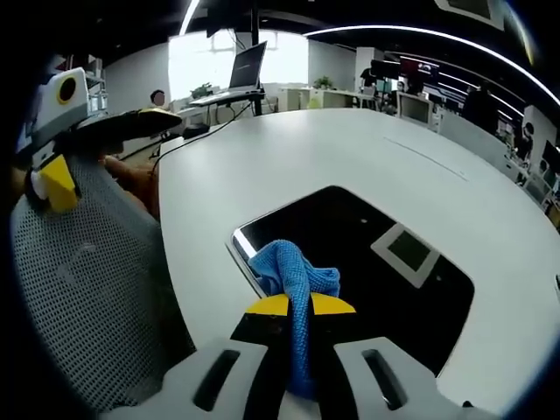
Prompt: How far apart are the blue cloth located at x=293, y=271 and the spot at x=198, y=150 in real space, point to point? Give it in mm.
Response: Roughly 410 millimeters.

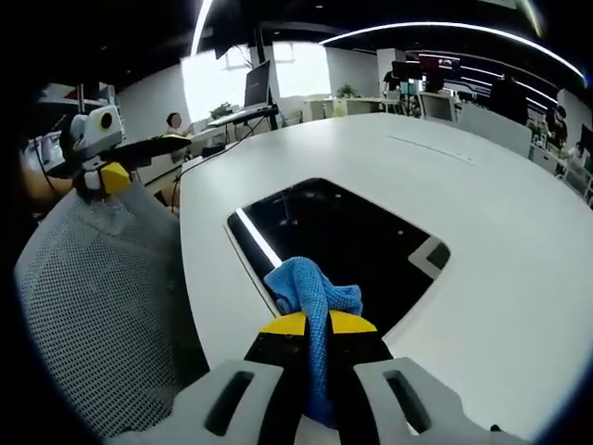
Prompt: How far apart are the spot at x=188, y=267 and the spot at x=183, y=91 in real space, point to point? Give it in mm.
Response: Roughly 4940 millimeters.

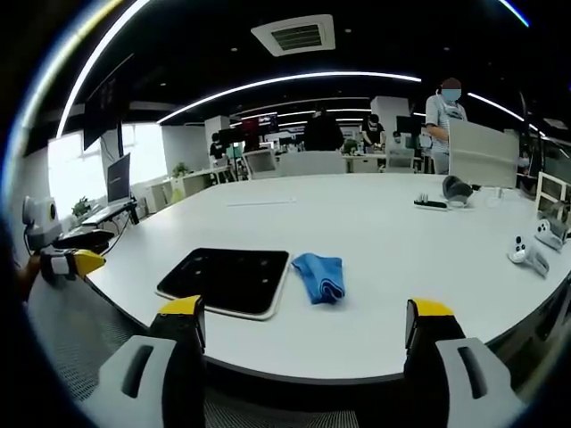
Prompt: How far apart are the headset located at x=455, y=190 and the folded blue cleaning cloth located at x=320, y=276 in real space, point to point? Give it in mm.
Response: Roughly 617 millimeters.

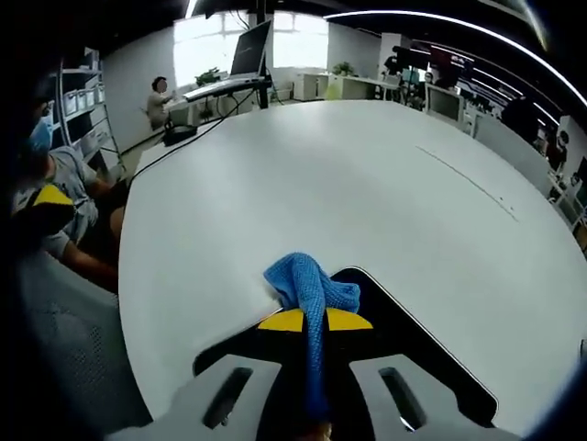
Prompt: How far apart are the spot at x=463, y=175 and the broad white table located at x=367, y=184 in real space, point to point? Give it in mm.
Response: Roughly 261 millimeters.

